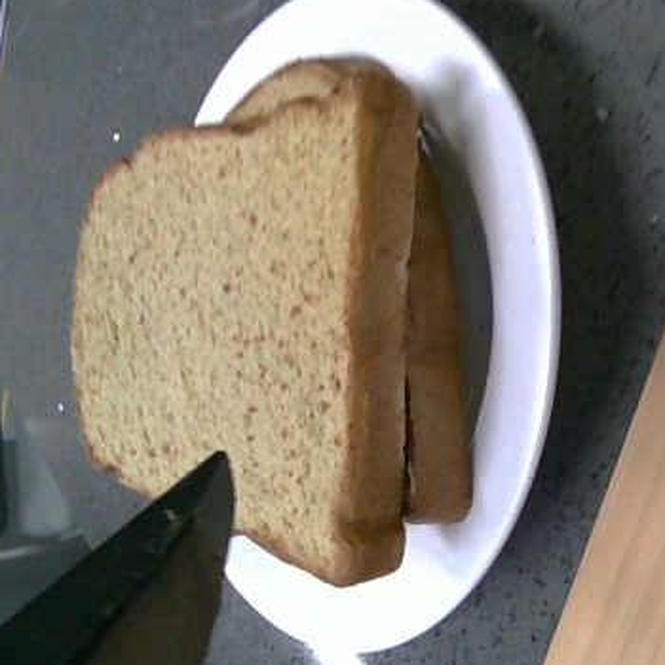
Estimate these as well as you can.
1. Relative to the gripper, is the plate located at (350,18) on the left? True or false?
True
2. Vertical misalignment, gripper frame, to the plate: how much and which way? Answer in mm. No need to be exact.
up 30
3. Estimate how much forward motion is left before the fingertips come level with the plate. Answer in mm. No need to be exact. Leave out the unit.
164
